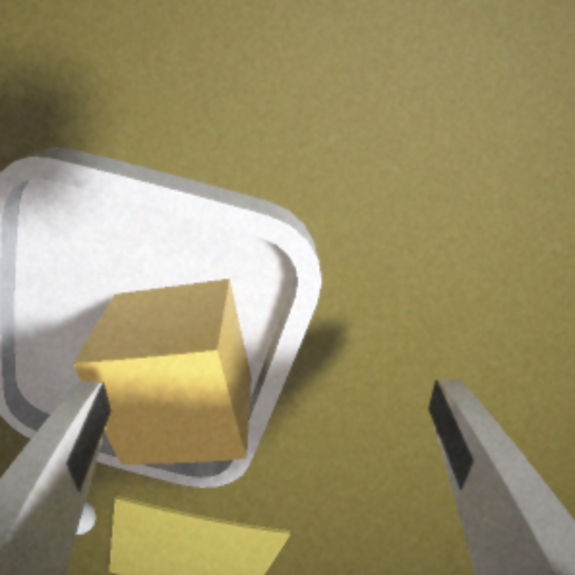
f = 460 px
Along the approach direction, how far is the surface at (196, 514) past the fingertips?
around 6.1 centimeters
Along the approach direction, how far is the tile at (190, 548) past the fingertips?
around 5.9 centimeters
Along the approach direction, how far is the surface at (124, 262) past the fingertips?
around 5.7 centimeters
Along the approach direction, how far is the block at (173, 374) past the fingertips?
around 1.1 centimeters
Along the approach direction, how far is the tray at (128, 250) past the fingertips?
around 5.7 centimeters
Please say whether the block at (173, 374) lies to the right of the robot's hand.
no
